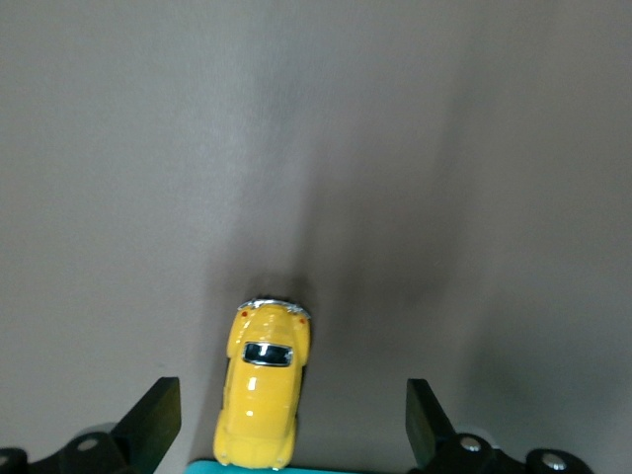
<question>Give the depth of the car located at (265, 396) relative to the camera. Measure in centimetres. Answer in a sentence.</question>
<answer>In this image, the depth of the car located at (265, 396) is roughly 19.9 cm.</answer>
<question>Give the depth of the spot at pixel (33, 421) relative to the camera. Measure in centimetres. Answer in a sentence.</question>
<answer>In this image, the depth of the spot at pixel (33, 421) is roughly 22.8 cm.</answer>
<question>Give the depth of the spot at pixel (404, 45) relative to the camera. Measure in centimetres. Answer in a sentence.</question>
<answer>In this image, the depth of the spot at pixel (404, 45) is roughly 19.8 cm.</answer>
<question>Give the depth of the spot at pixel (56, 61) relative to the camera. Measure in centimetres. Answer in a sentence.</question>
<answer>In this image, the depth of the spot at pixel (56, 61) is roughly 18.9 cm.</answer>
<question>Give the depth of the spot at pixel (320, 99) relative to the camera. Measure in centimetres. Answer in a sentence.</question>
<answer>In this image, the depth of the spot at pixel (320, 99) is roughly 20.1 cm.</answer>
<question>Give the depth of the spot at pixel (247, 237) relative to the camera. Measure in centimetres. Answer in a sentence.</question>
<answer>In this image, the depth of the spot at pixel (247, 237) is roughly 21.4 cm.</answer>
